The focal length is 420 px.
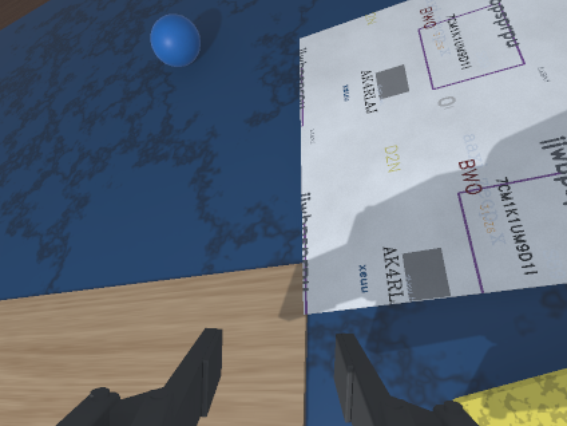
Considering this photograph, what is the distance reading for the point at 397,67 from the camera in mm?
260

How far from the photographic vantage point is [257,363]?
200 millimetres

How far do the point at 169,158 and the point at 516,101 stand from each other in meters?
0.224

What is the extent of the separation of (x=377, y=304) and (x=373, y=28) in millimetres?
193

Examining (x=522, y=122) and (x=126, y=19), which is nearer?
(x=522, y=122)

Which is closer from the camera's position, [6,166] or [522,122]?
[522,122]

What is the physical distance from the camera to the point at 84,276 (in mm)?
280

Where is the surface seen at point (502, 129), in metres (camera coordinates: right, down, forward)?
(0.110, -0.042, 0.212)

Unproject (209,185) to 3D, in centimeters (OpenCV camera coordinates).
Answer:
(-4.9, -1.8, 27.8)

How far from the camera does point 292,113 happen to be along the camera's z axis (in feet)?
0.922

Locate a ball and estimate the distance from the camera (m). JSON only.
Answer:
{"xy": [175, 40], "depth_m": 0.330}

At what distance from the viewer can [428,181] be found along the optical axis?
0.213 metres

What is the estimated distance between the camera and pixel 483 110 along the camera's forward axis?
0.726 ft

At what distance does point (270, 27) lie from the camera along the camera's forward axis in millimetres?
340

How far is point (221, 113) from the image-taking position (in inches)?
12.23

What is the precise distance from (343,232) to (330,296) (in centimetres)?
3.5

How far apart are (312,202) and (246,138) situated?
0.080m
